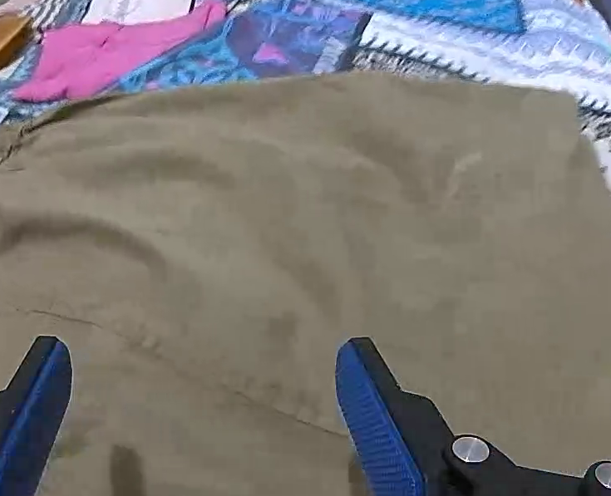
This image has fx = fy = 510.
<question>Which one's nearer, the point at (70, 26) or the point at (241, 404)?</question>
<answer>point at (241, 404)</answer>
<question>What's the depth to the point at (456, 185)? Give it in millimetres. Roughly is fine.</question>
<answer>258</answer>
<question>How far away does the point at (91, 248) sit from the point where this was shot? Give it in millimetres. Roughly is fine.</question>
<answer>202</answer>
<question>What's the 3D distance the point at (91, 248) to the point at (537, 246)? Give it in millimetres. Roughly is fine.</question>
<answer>203</answer>
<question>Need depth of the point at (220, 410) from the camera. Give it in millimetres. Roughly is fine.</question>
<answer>163</answer>
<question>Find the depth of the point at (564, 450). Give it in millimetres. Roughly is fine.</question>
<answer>173</answer>
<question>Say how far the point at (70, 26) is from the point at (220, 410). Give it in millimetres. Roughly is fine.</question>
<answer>639</answer>
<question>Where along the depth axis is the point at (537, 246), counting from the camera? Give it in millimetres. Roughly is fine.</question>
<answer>230</answer>
